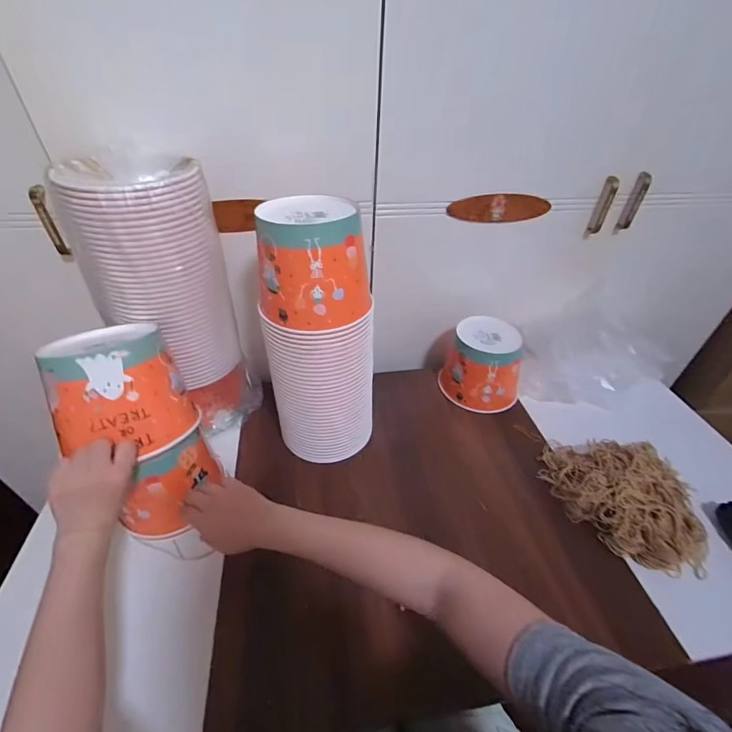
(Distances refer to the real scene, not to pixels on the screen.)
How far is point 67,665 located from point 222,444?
0.381 m

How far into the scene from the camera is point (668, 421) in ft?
2.735

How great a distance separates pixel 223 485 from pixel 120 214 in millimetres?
342

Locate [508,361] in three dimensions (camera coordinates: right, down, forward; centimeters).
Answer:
(26.9, -0.8, 72.8)

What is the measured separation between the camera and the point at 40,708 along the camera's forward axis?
0.999 ft

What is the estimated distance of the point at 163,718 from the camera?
411mm

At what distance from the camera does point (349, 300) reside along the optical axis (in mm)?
500

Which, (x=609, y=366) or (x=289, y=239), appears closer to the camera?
(x=289, y=239)

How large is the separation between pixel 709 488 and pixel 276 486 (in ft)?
2.890

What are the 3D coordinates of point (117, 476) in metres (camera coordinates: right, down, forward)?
(-0.266, 0.118, 0.415)

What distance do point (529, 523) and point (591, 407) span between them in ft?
1.223

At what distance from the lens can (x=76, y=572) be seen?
0.376 m

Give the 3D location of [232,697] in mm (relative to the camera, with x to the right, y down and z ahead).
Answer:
(-150, 370, 432)

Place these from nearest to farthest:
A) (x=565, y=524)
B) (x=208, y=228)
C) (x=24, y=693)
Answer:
(x=24, y=693) → (x=208, y=228) → (x=565, y=524)

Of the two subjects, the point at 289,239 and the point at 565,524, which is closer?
the point at 289,239

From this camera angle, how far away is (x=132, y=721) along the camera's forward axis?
39.9cm

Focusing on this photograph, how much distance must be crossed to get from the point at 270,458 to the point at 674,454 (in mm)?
858

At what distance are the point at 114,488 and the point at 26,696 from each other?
169mm

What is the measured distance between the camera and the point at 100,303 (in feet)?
1.724

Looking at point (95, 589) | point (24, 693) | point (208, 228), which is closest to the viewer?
point (24, 693)

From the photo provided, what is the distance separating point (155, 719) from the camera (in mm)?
409

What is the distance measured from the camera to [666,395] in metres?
0.828

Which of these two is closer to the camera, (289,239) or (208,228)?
(289,239)
